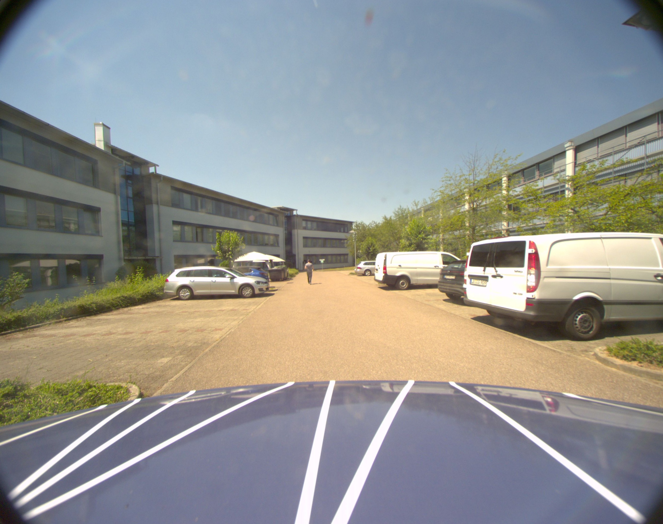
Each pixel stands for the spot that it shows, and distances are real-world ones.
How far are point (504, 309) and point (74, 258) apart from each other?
2134 cm

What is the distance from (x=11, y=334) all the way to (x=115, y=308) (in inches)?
110

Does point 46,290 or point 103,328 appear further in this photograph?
point 46,290

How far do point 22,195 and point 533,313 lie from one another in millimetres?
21054

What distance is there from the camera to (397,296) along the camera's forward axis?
33.5 feet

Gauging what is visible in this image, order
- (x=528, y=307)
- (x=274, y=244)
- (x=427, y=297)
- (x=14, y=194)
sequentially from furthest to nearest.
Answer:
1. (x=274, y=244)
2. (x=14, y=194)
3. (x=427, y=297)
4. (x=528, y=307)

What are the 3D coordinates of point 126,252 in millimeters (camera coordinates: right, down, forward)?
(-16740, -955, 18884)

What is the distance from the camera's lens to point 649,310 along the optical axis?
13.2 ft

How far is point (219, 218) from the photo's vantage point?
1046 inches

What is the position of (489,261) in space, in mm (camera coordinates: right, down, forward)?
(3194, -55, 4740)

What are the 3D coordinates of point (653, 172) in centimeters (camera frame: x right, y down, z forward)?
(1066, -306, 773)

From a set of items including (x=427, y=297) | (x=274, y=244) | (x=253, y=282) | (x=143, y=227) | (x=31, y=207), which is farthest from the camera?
(x=274, y=244)

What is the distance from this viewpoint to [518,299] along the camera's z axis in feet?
13.4

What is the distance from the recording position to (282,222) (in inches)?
1503

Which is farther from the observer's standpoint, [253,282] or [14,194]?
[14,194]

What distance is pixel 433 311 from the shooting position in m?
7.22

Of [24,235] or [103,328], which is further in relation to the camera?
[24,235]

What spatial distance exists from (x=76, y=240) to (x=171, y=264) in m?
7.41

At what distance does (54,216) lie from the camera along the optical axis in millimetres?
14654

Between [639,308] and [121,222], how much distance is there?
83.5ft

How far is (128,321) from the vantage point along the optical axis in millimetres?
7155

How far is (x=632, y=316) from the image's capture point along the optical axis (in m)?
4.00

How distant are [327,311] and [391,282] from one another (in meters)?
4.65
